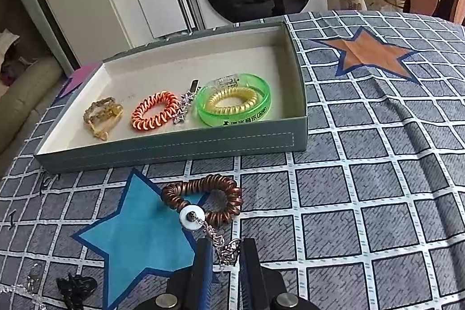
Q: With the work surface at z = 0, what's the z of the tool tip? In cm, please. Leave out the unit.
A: 4.6
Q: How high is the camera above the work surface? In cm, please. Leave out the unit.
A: 16.7
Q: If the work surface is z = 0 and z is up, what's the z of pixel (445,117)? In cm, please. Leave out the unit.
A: 0.0
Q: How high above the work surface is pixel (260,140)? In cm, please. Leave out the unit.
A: 1.7
